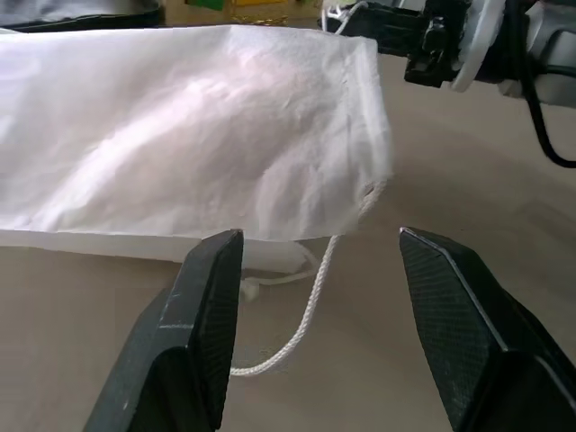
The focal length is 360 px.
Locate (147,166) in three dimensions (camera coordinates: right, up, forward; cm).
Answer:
(-5.4, 2.0, 13.5)

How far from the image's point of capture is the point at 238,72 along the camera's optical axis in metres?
0.159

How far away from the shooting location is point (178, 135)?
0.140 metres

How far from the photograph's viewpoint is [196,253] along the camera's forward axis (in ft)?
0.267

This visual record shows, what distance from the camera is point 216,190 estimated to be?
0.133 m

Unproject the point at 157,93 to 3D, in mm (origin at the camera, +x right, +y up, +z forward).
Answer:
(-57, 55, 154)

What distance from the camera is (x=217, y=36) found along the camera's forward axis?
16.8cm

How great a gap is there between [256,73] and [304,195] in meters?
0.068

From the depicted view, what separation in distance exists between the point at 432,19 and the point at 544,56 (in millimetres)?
67

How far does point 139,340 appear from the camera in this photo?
0.061m

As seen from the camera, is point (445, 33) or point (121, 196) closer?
point (121, 196)

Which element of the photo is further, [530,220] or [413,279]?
[530,220]

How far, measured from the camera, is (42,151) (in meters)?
0.143

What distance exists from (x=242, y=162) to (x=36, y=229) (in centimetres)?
7.8

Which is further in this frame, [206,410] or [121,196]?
[121,196]

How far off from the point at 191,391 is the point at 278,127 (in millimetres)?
106

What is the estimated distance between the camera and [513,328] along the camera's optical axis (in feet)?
0.198
